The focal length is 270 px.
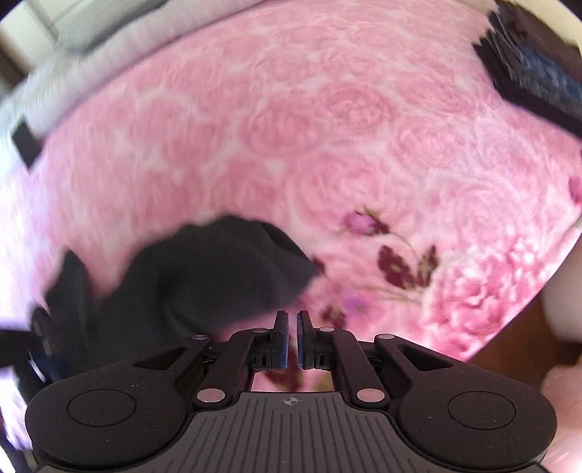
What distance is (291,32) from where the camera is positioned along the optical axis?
440 millimetres

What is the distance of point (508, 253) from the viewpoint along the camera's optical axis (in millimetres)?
237

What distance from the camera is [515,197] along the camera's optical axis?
24.7cm

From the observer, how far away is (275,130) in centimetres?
35.1

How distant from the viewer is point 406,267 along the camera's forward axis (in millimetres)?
267

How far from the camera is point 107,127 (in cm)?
46.1

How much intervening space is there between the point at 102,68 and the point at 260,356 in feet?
2.604

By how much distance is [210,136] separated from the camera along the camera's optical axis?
0.373m

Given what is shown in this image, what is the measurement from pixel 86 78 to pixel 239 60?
44.7 centimetres

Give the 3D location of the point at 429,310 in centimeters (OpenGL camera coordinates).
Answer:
(14.8, -6.0, -24.7)

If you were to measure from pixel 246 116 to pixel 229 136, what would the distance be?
43mm

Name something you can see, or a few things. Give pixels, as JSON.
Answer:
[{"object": "garment", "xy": [218, 273]}]

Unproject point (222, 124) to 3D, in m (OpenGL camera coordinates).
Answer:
(-0.096, 0.195, -0.377)

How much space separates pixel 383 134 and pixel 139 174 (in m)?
0.369

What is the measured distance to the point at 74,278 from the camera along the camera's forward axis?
33.3 cm

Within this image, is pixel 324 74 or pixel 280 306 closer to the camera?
pixel 280 306
